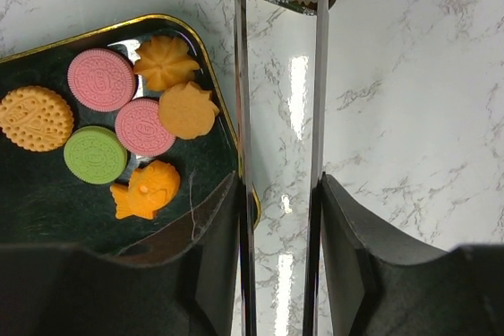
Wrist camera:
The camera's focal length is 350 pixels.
Along the approach vector, what's the offset from the TCP to the tray seen at (x=36, y=205)? Round it. 6cm.
Left of the end effector or right of it, where's the tray seen at (x=36, y=205)? Left.
